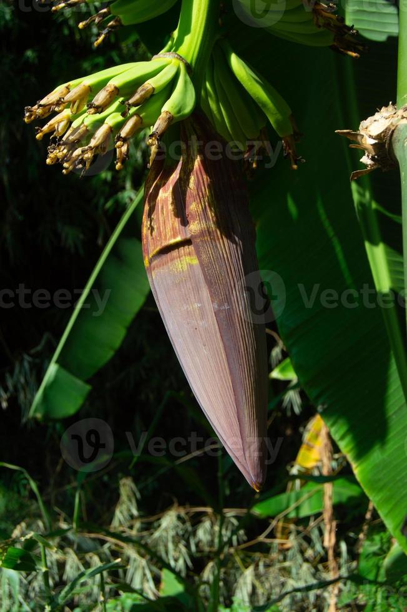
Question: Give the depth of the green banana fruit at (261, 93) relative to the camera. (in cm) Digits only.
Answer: 86.3

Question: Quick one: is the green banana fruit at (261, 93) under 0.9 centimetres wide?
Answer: no

